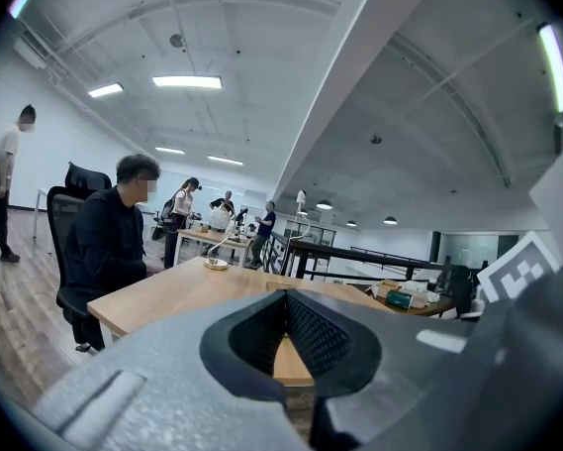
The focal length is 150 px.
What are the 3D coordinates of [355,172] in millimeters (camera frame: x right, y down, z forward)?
(2400, -1688, 4358)

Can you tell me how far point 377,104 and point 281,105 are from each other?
1.936 meters

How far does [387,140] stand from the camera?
8.622ft

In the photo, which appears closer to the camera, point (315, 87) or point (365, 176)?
point (315, 87)

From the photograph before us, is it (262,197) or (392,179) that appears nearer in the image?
(392,179)

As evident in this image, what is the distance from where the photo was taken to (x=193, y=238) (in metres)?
1.864

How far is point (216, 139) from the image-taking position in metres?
4.359

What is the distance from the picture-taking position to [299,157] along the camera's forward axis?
2.033 metres

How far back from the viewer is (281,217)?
7.093 meters

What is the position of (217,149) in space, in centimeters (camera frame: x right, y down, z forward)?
(-243.0, -283.2, 498.6)

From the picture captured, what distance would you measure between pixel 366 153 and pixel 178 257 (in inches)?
179.22

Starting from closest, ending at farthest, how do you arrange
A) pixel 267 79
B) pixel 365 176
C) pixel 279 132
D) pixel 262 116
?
pixel 267 79 → pixel 262 116 → pixel 279 132 → pixel 365 176

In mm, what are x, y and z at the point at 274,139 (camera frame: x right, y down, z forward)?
(-214, -2502, 3960)

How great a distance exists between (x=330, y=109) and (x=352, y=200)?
5.890 m

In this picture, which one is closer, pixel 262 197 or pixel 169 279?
pixel 169 279

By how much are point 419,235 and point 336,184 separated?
393.3 cm

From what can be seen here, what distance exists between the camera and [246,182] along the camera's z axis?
542.2 centimetres

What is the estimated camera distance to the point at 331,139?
10.549 ft

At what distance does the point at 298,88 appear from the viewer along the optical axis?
2.165 m

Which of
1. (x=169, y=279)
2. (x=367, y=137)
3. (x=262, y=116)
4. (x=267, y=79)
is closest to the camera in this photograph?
(x=169, y=279)

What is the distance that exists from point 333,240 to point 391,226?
104.07 inches

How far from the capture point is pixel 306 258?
1.227 meters

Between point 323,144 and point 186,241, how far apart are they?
4862mm
